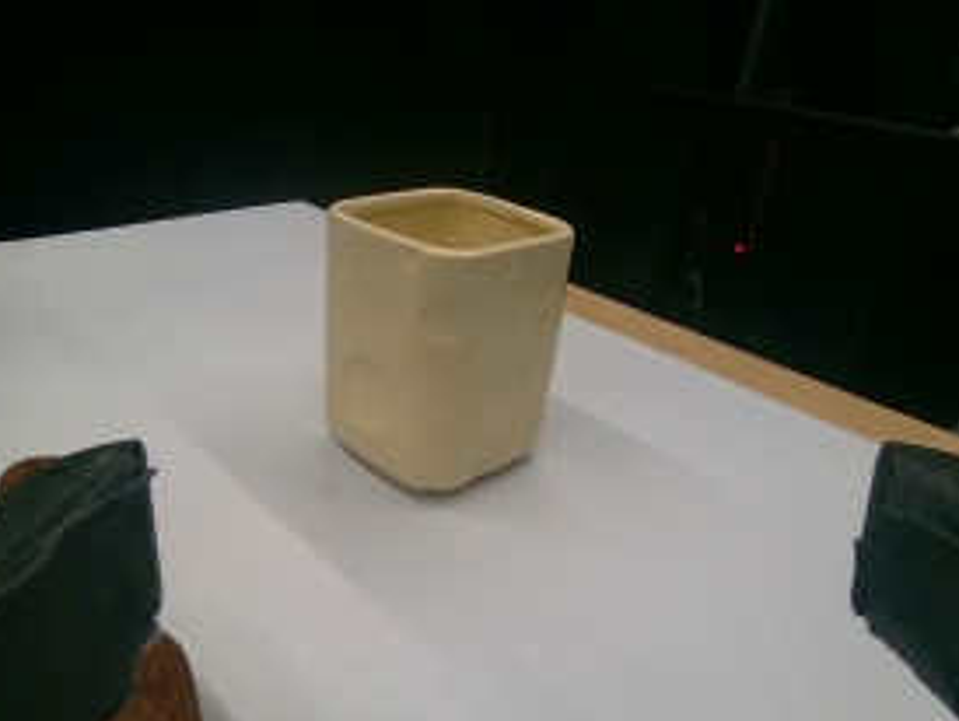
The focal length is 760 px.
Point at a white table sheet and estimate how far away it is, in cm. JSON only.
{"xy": [551, 656], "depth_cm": 25.5}
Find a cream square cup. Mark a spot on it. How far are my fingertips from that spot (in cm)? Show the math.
Where the fingertips would meet: at (499, 464), depth ≈ 11.2 cm
Cream square cup: at (449, 260), depth ≈ 26.9 cm
Forward = object depth - fingertip depth = 26.9 - 11.2 = 15.7 cm
Right of the fingertips ≈ -0.5 cm
Down from the fingertips ≈ -6.3 cm
Distance = √(forward² + right² + down²) = √(15.7² + (-0.5)² + (-6.3)²) = 16.9 cm
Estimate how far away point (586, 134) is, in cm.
155.6
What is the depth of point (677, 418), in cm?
40.9
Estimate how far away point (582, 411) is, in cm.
40.8
